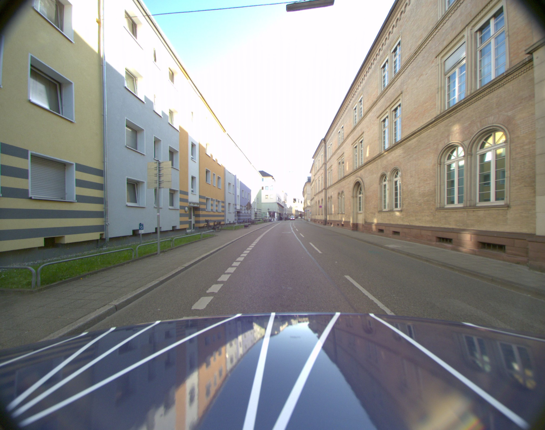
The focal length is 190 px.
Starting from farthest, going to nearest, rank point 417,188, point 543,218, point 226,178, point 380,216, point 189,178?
point 226,178 > point 189,178 > point 380,216 > point 417,188 > point 543,218

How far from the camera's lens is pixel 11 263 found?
518cm

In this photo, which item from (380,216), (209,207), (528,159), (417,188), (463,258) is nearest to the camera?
(528,159)

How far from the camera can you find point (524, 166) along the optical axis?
5.60 meters

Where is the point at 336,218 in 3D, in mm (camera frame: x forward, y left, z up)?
(25231, -8351, -133)

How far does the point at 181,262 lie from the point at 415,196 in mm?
11628

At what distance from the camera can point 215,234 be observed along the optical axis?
51.7ft

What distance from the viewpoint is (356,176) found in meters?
18.3

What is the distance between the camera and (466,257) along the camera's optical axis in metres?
7.20

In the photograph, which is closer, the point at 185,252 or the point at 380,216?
the point at 185,252

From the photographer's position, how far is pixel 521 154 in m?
5.64

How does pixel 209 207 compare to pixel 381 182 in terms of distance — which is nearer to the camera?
pixel 381 182

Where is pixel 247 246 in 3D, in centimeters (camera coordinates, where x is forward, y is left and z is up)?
(1037, 140, -161)

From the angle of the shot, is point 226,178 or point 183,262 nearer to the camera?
point 183,262

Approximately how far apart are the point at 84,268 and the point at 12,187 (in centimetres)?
280

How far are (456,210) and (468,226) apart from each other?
0.95 metres

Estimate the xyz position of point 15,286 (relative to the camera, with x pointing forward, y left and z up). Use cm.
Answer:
(408, 549, -147)

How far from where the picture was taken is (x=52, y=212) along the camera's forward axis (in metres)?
6.05

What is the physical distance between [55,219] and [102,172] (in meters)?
2.46

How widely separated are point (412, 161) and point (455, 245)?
4940mm

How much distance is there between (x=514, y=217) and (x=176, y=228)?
15.8m

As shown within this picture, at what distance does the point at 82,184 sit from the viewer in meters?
6.98

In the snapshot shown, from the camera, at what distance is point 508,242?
589 centimetres
